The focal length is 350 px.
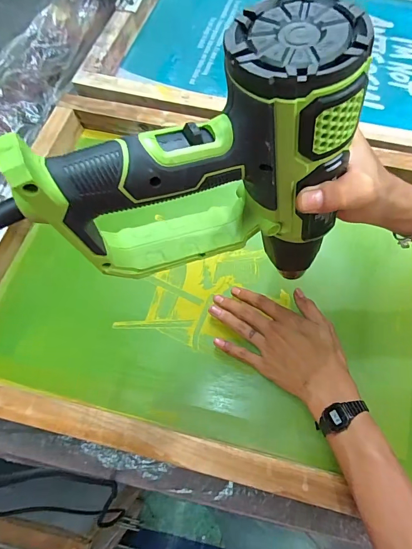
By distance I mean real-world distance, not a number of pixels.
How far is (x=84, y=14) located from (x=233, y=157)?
2.174 ft

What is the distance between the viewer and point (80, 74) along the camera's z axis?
2.021 ft

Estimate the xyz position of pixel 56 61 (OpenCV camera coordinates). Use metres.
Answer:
(-0.246, -0.368, 0.678)

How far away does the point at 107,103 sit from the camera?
581 mm

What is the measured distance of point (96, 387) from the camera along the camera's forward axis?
1.473 ft

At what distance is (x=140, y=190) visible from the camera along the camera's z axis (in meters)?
0.201

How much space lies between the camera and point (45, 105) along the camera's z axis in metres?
0.635

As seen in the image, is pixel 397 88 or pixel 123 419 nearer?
pixel 123 419

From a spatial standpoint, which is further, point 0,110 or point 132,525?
point 132,525

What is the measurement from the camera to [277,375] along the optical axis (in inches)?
15.00

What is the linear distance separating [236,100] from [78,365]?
0.380 metres

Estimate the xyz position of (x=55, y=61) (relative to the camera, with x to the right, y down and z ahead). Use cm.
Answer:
(-24.8, -36.8, 67.7)

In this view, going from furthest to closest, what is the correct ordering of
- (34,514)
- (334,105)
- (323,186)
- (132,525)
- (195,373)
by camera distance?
(132,525)
(34,514)
(195,373)
(323,186)
(334,105)

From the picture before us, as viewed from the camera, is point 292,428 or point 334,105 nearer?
point 334,105

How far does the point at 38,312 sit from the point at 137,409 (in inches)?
7.16

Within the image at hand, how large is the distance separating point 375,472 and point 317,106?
0.290 m

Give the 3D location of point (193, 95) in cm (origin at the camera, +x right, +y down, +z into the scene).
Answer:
(-1.0, -27.2, 55.9)

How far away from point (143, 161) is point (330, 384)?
27.6 centimetres

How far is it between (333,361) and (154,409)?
0.712 feet

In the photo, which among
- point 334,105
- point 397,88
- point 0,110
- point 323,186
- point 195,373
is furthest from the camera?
point 0,110

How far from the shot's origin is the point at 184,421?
412 mm

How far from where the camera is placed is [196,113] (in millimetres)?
553

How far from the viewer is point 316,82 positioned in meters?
0.164
